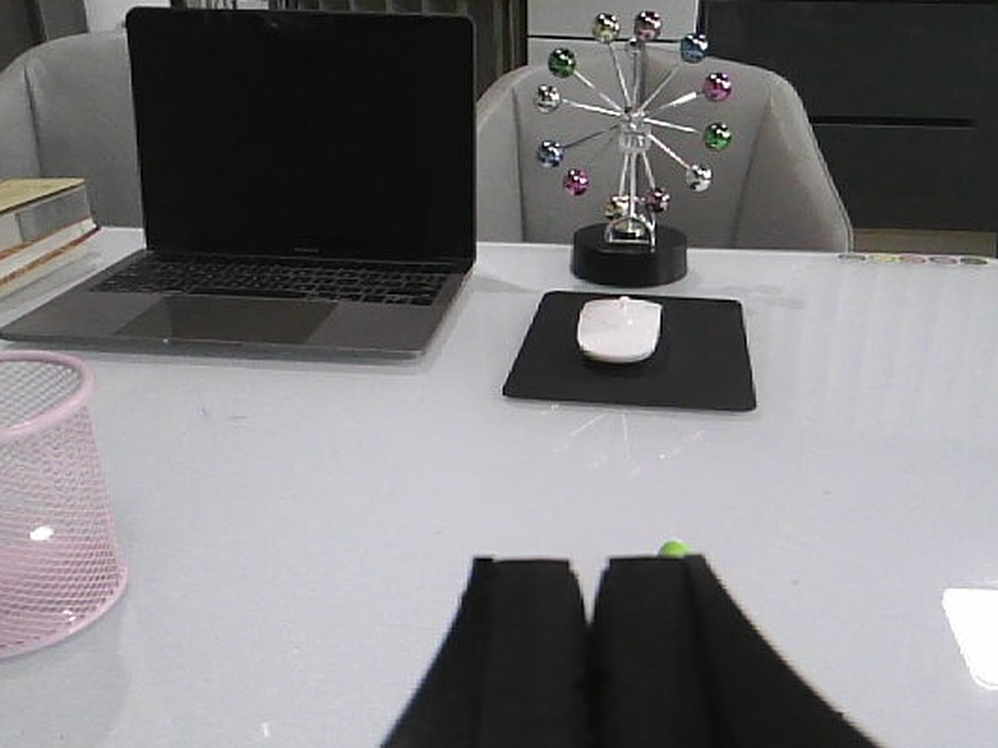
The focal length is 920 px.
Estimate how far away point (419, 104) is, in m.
0.788
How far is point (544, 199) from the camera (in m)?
1.045
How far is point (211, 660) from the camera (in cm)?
37.3
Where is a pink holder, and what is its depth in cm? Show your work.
Pixel: (36, 501)
Opposite edges: (53, 357), (53, 643)
Size in the image = 643 - 357 = 286 px
Real size ≈ 12.0 cm
Distance from the camera = focal length × real size / size in the image = 920 × 12.0 / 286 = 38.6 cm
